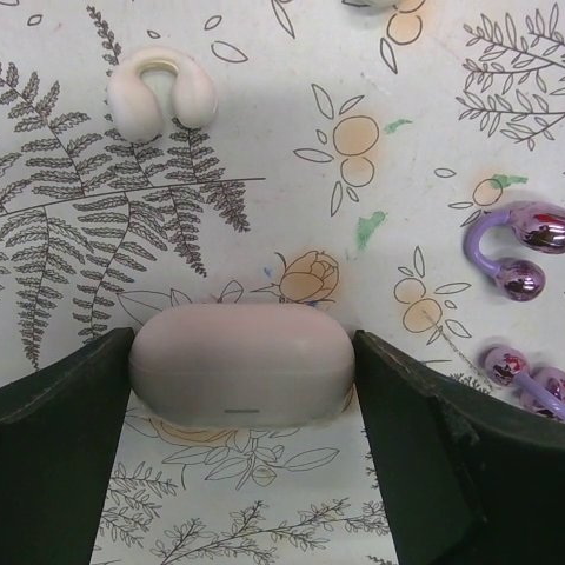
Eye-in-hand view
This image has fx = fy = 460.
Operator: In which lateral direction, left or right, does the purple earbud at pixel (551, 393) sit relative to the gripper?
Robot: right
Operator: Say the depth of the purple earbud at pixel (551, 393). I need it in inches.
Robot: 5.2
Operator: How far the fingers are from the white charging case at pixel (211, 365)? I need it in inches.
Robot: 0.9
